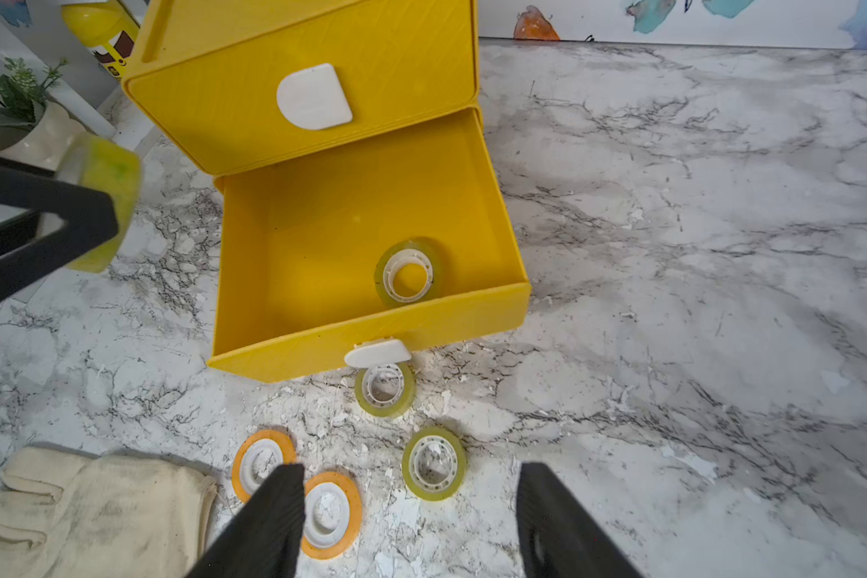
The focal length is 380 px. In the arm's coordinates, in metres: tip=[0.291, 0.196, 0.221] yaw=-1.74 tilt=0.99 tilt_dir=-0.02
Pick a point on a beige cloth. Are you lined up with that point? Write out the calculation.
Beige cloth: at (89, 539)
Going straight down, the gripper lands at: (465, 499)
Error right in the picture ≈ -0.314 m
Error up in the picture ≈ -0.031 m
Picture right, in the arm's axes = (cos(yaw), sin(yaw)) = (cos(-1.74), sin(-1.74)) = (-0.168, -0.986)
Picture up, in the arm's axes = (-sin(yaw), cos(yaw)) = (0.986, -0.168)
Move = error right × picture right + error up × picture up = -0.314 × (-0.168, -0.986) + (-0.031) × (0.986, -0.168) = (0.022, 0.315) m
Target = tip + move = (0.291, 0.196) + (0.022, 0.315) = (0.313, 0.511) m
Length of the move = √(0.022² + 0.315²) = 0.316 m
Lined up (within 0.02 m)? 0.316 ≥ 0.02, so no
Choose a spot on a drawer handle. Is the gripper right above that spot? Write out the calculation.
Drawer handle: at (312, 101)
Going straight down, the gripper lands at: (465, 499)
Error right in the picture ≈ -0.056 m
Error up in the picture ≈ 0.176 m
Picture right, in the arm's axes = (cos(yaw), sin(yaw)) = (cos(-1.74), sin(-1.74)) = (-0.168, -0.986)
Picture up, in the arm's axes = (-sin(yaw), cos(yaw)) = (0.986, -0.168)
Move = error right × picture right + error up × picture up = -0.056 × (-0.168, -0.986) + 0.176 × (0.986, -0.168) = (0.183, 0.026) m
Target = tip + move = (0.291, 0.196) + (0.183, 0.026) = (0.474, 0.222) m
Length of the move = √(0.183² + 0.026²) = 0.185 m
Lined up (within 0.02 m)? 0.185 ≥ 0.02, so no
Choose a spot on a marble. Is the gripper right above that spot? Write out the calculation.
Marble: at (715, 375)
Going straight down, the gripper lands at: (465, 499)
Error right in the picture ≈ 0.185 m
Error up in the picture ≈ 0.074 m
Picture right, in the arm's axes = (cos(yaw), sin(yaw)) = (cos(-1.74), sin(-1.74)) = (-0.168, -0.986)
Picture up, in the arm's axes = (-sin(yaw), cos(yaw)) = (0.986, -0.168)
Move = error right × picture right + error up × picture up = 0.185 × (-0.168, -0.986) + 0.074 × (0.986, -0.168) = (0.042, -0.195) m
Target = tip + move = (0.291, 0.196) + (0.042, -0.195) = (0.333, 0.001) m
Length of the move = √(0.042² + (-0.195)²) = 0.199 m
Lined up (within 0.02 m)? 0.199 ≥ 0.02, so no
